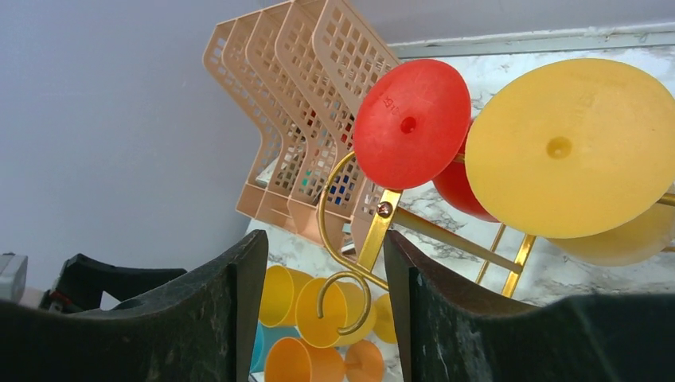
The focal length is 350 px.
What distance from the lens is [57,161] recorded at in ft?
1.981

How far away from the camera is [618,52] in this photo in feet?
1.471

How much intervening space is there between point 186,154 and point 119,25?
0.267 m

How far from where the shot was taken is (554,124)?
14.3cm

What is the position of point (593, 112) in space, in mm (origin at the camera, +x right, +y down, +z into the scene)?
(100, -32, 134)

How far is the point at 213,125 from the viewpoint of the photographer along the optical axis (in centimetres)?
77.8

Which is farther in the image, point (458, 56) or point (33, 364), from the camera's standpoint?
point (458, 56)

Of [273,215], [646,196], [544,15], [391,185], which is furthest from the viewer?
[273,215]

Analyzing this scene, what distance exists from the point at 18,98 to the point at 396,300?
71.7 cm

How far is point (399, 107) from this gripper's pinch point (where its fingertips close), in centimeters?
9.3

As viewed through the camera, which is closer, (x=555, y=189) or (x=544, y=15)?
(x=555, y=189)

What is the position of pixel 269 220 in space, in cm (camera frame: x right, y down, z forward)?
(-14.5, 5.6, 71.6)

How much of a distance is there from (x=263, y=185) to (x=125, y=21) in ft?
1.295

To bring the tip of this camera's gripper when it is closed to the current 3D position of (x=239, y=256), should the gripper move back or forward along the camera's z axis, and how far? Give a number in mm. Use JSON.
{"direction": "back", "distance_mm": 38}

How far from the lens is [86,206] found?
2.123ft

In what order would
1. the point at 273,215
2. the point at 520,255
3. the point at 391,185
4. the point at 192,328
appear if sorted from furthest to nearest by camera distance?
the point at 273,215 → the point at 520,255 → the point at 391,185 → the point at 192,328

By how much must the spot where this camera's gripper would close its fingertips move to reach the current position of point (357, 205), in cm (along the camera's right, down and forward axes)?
(3.3, 0.0, 38.5)

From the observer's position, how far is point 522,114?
15.1 cm

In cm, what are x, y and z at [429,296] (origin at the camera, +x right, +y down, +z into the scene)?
(2.1, 2.4, 7.9)

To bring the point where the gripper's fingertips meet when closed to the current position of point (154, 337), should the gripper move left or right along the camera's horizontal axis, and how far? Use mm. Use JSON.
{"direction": "left", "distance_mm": 26}

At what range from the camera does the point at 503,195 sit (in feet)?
0.488

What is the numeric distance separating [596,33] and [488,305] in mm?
579

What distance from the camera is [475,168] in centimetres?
15.8

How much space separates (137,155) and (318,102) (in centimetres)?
40.6

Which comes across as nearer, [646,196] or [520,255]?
[646,196]

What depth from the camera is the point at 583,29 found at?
1.604 feet

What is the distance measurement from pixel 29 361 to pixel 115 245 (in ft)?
2.573
